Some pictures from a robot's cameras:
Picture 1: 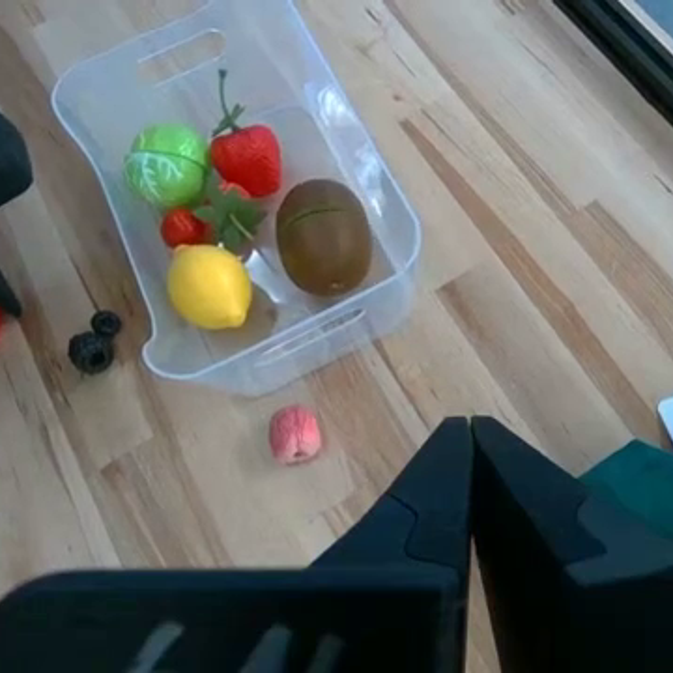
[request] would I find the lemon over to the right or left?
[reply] Left.
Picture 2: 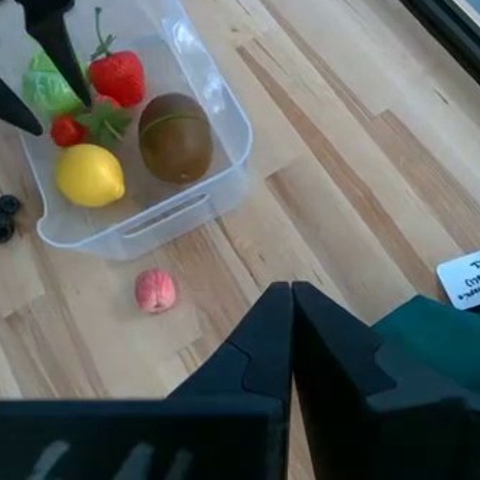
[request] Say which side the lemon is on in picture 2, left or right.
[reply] Left.
